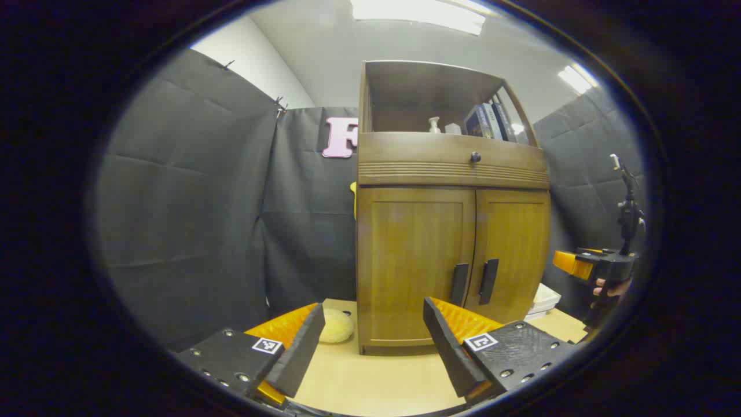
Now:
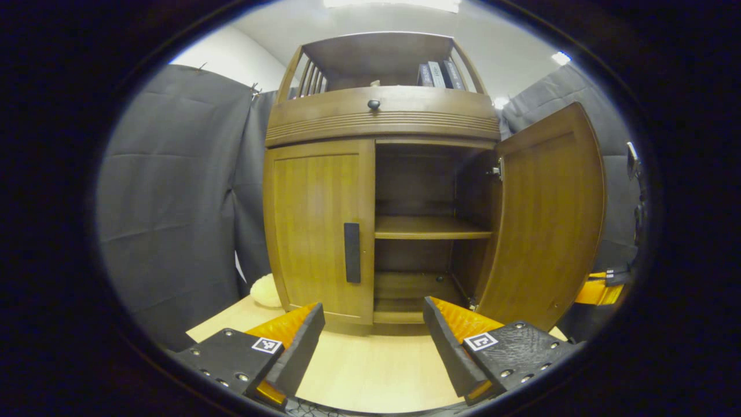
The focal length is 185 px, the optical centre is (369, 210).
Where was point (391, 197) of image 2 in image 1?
hidden
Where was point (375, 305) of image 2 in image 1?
hidden
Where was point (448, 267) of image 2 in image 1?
hidden
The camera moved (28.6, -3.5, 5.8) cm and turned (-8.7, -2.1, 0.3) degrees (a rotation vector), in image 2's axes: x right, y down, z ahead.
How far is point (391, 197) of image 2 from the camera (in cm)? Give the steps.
Same point in image 1: hidden, so can't triangulate
Depth ≈ 78.8 cm
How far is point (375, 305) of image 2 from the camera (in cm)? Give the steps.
Same point in image 1: hidden, so can't triangulate
Depth ≈ 50.7 cm
